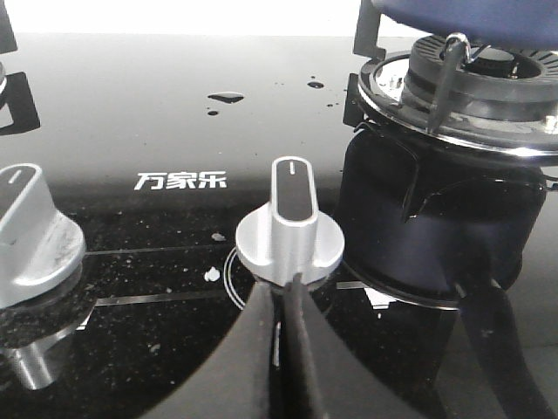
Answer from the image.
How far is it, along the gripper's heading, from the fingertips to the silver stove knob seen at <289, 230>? Roughly 2.9 cm.
